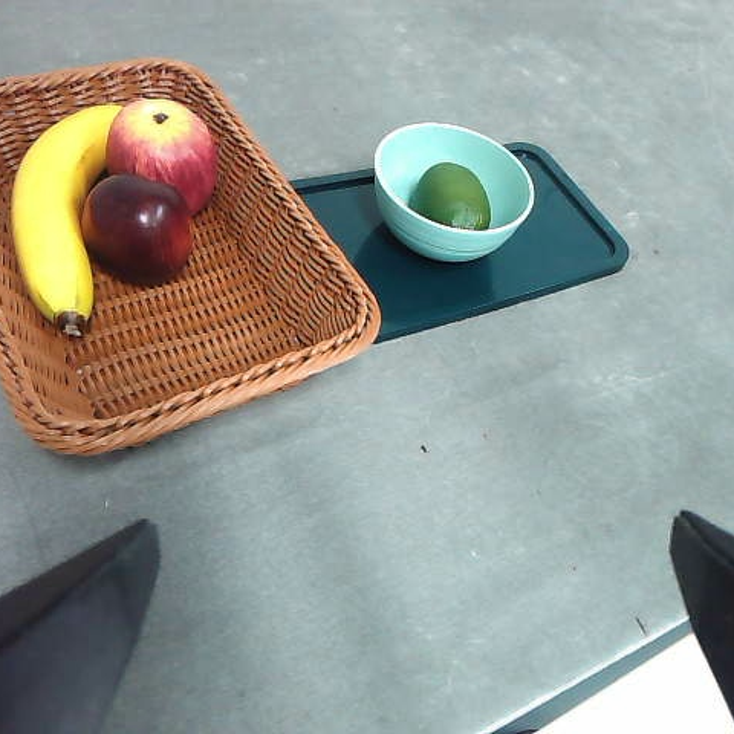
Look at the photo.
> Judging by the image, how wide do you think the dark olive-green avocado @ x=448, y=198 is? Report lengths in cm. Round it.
6
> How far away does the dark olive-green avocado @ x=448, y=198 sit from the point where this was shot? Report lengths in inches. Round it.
20
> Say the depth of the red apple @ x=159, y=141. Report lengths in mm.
431
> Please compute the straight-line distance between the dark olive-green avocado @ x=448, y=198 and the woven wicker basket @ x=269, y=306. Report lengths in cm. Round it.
16
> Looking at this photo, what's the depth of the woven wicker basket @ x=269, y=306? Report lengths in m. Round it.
0.46
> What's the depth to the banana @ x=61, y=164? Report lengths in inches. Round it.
17
